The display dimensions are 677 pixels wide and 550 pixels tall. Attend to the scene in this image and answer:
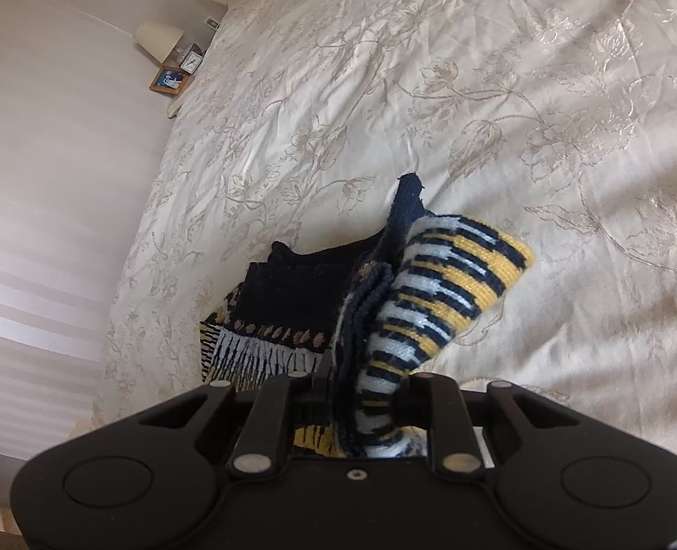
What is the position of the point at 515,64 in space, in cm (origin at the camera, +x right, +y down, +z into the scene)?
(15.7, -19.0, 24.9)

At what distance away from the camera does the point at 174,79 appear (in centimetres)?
151.9

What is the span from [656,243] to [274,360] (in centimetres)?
31.8

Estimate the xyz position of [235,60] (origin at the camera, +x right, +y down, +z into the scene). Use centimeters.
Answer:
(-29.5, -59.6, 82.8)

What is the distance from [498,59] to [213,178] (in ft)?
1.693

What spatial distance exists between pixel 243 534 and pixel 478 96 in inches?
13.02

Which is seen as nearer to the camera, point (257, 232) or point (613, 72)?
point (613, 72)

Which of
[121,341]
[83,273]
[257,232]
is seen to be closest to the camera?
[257,232]

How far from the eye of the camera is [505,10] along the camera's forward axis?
0.889 feet

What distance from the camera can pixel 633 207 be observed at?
16.0 centimetres

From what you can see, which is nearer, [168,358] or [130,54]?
[168,358]

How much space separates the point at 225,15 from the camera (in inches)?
44.79

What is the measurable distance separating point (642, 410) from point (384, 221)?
246 millimetres

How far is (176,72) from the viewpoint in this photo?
150.0cm

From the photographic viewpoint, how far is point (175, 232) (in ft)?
2.193

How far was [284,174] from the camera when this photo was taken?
0.446 metres

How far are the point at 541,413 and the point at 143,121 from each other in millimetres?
1971

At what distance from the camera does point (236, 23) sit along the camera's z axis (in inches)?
39.34

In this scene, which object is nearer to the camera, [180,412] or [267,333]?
[180,412]

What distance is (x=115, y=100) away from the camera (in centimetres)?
137.7

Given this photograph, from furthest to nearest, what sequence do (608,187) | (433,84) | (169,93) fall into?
(169,93) → (433,84) → (608,187)

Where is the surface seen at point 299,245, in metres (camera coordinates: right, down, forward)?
(-0.042, -0.032, 0.376)

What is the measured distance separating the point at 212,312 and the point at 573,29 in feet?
1.728
